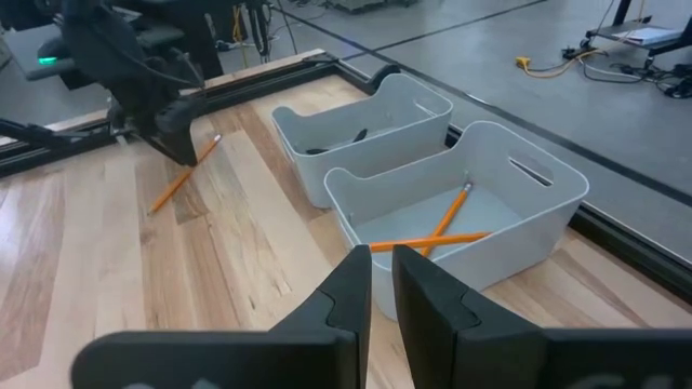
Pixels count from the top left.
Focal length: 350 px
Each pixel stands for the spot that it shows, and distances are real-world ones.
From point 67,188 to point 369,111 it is 455 millimeters.
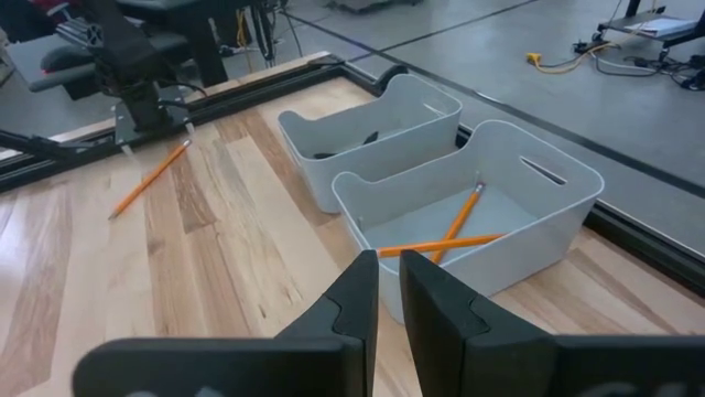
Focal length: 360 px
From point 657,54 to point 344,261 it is 3259 millimeters.
